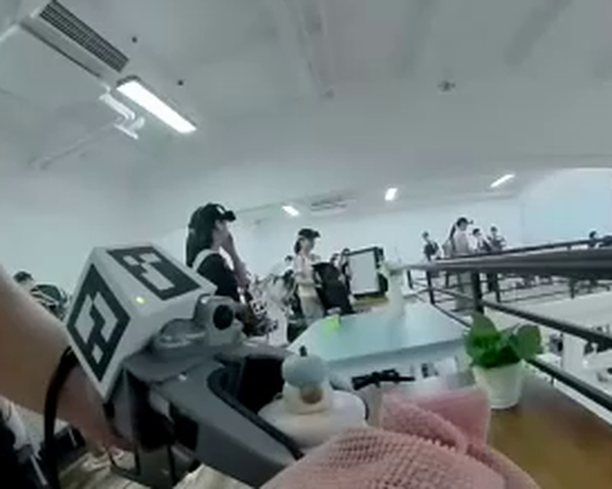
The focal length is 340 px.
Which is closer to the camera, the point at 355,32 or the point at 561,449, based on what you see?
the point at 561,449

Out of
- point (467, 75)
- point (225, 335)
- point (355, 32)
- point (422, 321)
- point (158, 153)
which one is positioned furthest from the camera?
point (158, 153)

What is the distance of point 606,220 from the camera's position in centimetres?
418.3

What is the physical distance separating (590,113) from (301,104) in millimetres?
3964

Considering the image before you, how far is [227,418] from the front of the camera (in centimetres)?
15.7

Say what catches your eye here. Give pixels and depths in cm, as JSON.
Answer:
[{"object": "drink container", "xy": [308, 400], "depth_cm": 17.5}]

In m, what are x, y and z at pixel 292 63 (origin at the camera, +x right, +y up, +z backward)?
(-0.202, 1.909, -3.632)

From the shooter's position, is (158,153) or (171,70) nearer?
(171,70)

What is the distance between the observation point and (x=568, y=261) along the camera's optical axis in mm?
751

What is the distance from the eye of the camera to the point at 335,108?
436.3cm

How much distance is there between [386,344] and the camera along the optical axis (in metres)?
1.236

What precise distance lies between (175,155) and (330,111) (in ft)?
6.824

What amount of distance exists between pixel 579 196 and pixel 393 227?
10.108 ft

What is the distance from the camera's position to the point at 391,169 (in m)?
4.359

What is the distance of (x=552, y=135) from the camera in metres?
3.924

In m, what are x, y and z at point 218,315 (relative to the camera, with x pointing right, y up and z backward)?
(-0.060, -0.046, -0.232)

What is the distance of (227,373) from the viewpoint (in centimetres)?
20.1

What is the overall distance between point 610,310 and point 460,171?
9.804ft
